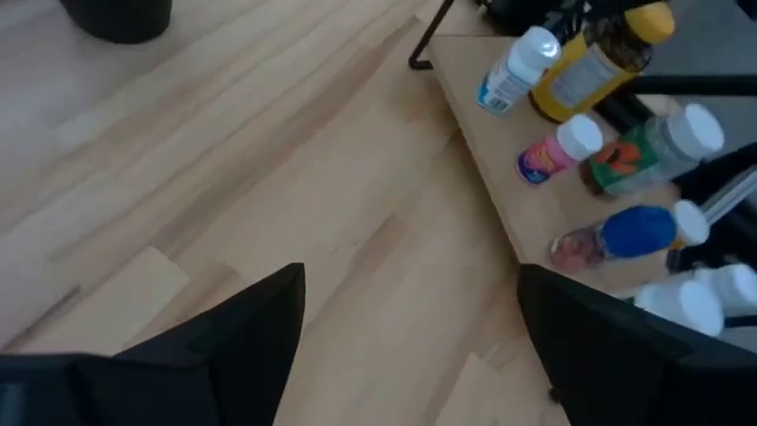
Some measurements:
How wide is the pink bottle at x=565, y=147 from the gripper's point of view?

36 millimeters

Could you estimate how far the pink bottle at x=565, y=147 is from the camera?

348 millimeters

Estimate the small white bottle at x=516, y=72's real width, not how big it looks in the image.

41 millimeters

